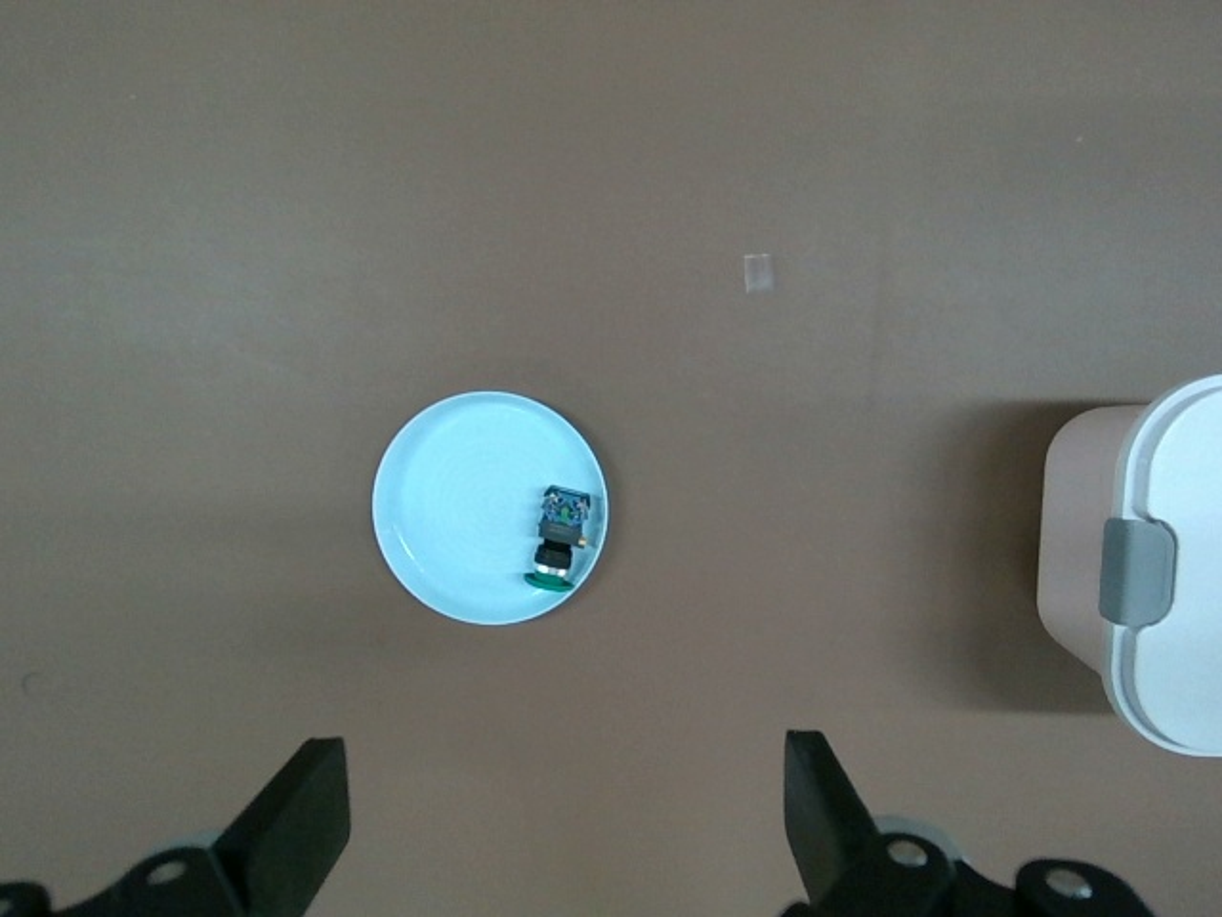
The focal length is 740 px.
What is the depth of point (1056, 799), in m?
0.615
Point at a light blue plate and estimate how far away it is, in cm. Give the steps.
Position in the image: (468, 469)
Opposite edges: (410, 589), (572, 427)
Size in the image = √((572 − 410)² + (589 − 427)²) = 229 px
Actual size ≈ 18.3 cm
Depth = focal length × actual size / size in the image = 740 × 18.3 / 229 = 59.1 cm
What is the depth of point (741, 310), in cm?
57.7
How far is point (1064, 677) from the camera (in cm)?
60.4
